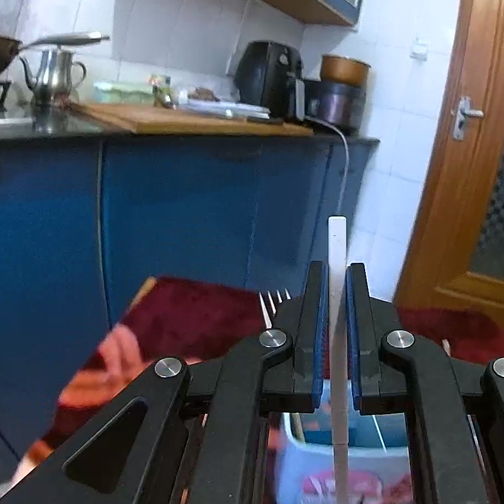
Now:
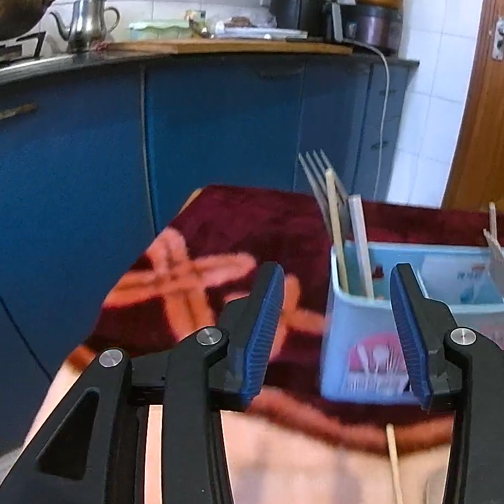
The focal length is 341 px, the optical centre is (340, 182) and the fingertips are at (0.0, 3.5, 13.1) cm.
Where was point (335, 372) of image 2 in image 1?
[289, 491]
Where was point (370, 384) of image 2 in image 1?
[324, 502]
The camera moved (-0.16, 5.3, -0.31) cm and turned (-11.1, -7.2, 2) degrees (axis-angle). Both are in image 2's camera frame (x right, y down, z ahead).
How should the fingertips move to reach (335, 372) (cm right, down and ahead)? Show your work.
In image 1: (289, 491)
Lens distortion: too large to triangulate
Estimated depth: about 20.9 cm
Right of the camera: about -0.4 cm
Down from the camera: about 13.1 cm
Offset = (right, down, depth) - fingertips = (-0.4, 13.1, 20.9) - (0.0, 3.5, 13.1) = (-0.4, 9.6, 7.8) cm
Between the fingers? no
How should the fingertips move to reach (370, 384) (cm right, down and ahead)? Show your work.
In image 1: (324, 502)
Lens distortion: too large to triangulate
Estimated depth: about 21.0 cm
Right of the camera: about 2.1 cm
Down from the camera: about 14.2 cm
Offset = (right, down, depth) - fingertips = (2.1, 14.2, 21.0) - (0.0, 3.5, 13.1) = (2.1, 10.7, 7.9) cm
Between the fingers? no
